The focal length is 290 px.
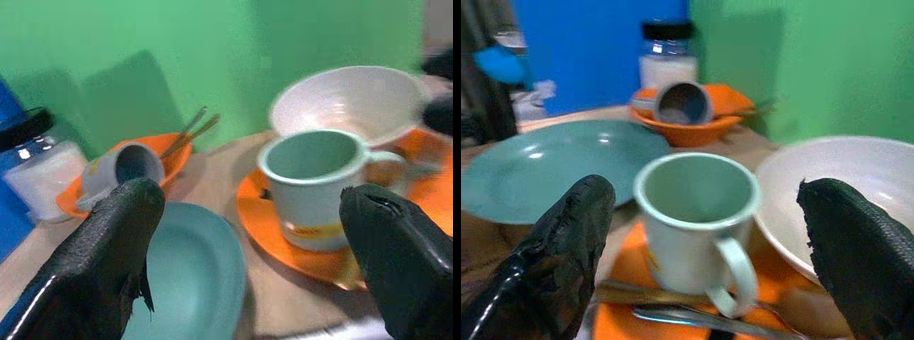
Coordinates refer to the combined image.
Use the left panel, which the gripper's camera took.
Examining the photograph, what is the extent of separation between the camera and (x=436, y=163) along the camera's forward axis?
28.7 cm

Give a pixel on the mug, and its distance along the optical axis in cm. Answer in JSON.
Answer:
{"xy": [319, 184], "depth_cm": 20.5}

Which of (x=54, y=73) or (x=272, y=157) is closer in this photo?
(x=272, y=157)

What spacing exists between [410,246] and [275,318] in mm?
180

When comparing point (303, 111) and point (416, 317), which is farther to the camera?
point (303, 111)

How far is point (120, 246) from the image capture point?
0.227ft

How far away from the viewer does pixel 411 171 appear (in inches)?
11.24

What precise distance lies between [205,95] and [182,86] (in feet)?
0.116

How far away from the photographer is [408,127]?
0.902 feet

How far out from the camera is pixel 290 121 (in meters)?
0.361

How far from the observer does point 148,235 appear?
8.8 cm

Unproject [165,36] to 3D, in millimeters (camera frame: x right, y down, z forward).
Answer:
(-86, -182, 393)

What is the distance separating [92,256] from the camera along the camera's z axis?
6.1cm

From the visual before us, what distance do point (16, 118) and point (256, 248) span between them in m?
0.387

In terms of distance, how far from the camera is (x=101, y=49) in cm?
39.9

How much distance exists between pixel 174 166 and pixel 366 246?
13.38 inches

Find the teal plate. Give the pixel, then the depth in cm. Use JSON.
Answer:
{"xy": [191, 269], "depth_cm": 27.3}

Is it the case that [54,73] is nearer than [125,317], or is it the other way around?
[125,317]

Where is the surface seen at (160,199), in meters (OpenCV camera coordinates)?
(-0.023, 0.010, 0.098)
